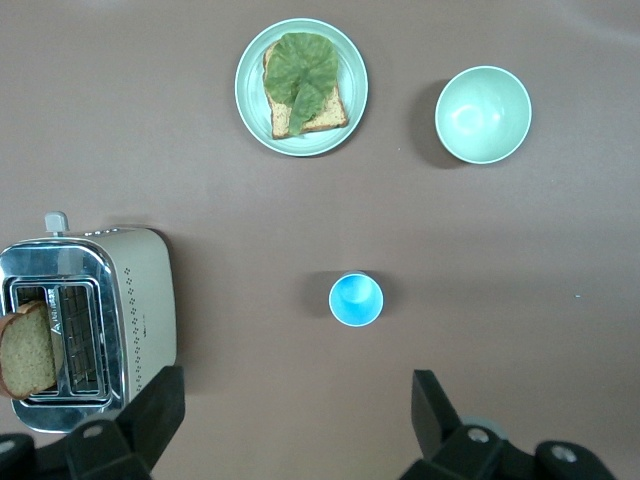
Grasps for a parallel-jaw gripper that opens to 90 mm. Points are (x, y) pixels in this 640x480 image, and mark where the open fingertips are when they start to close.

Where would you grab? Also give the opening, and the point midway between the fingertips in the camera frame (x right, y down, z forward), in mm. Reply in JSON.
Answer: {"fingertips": [[327, 301], [383, 289]], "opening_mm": 90, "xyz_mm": [50, 80, 609]}

